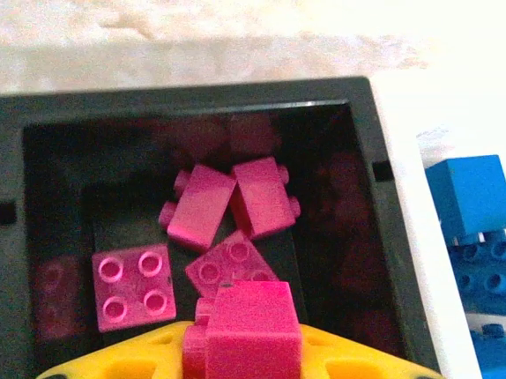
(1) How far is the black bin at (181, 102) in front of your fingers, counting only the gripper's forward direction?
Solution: 4.1 cm
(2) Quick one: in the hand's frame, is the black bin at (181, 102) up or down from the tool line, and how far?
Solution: up 5.6 cm
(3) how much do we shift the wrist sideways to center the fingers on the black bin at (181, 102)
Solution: left 1.8 cm
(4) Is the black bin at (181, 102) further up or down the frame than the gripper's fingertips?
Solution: up
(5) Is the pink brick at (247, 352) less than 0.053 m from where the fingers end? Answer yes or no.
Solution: yes
